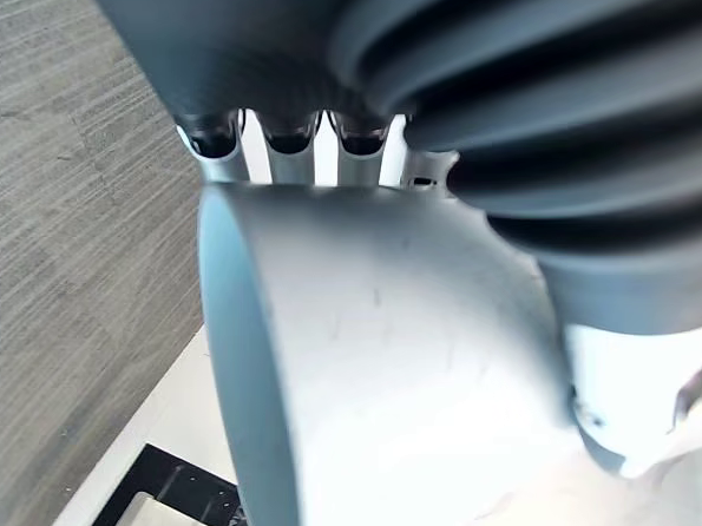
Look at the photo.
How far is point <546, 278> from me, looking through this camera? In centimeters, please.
6.4

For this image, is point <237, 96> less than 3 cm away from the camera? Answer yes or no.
no

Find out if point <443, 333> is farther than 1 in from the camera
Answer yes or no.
yes

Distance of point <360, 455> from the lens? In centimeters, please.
6.3

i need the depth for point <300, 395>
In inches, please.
2.4

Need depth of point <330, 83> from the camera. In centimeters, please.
7.2

